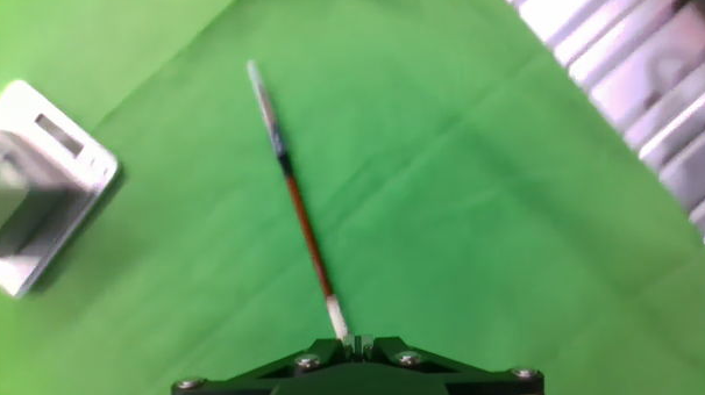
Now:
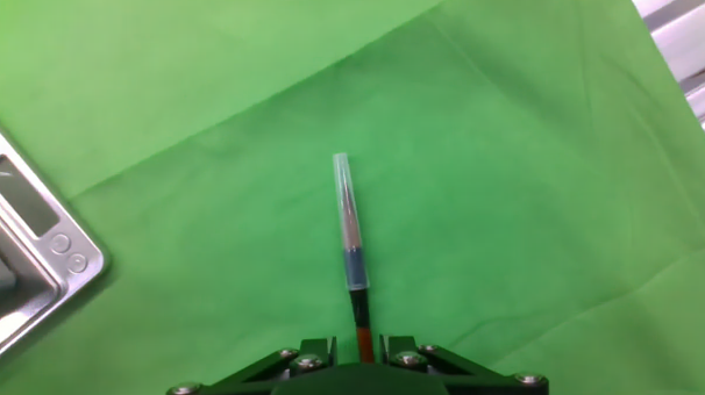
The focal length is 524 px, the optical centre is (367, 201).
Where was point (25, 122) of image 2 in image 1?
[51, 90]
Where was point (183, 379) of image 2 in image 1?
[183, 235]
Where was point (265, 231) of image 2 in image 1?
[215, 130]
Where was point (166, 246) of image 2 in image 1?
[154, 152]
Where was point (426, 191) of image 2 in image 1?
[315, 80]
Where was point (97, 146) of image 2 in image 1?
[98, 96]
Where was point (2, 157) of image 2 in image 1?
[41, 115]
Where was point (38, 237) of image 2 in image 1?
[74, 159]
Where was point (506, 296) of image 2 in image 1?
[384, 141]
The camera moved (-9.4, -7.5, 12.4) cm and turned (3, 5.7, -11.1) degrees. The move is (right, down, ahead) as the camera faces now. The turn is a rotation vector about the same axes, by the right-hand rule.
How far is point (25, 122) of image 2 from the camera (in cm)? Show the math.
Same point in image 1: (51, 90)
Lens distortion: small
With the camera's turn undone = (51, 90) rotated by (-3, -5.7, 11.1) degrees = (7, 45)
Shift in y = 45 − 122 = -77 px
Pixels from centre = 45 − 201 = -156 px
Depth = (focal length × move down − pixels from centre × move ahead) ÷ shift = (524 × (-7.5) − (-156) × 12.4) ÷ (-77) = (-3930 − (-1934.4)) ÷ (-77) = -1995.6 ÷ (-77) = 25.9 cm
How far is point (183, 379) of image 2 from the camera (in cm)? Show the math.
Same point in image 1: (183, 235)
Lens distortion: small
With the camera's turn undone = (183, 235) rotated by (-3, -5.7, 11.1) degrees = (116, 222)
Shift in y = 222 − 379 = -157 px
Pixels from centre = 222 − 201 = 21 px
Depth = (focal length × move down − pixels from centre × move ahead) ÷ shift = (524 × (-7.5) − 21 × 12.4) ÷ (-157) = (-3930 − 260.4) ÷ (-157) = -4190.4 ÷ (-157) = 26.7 cm
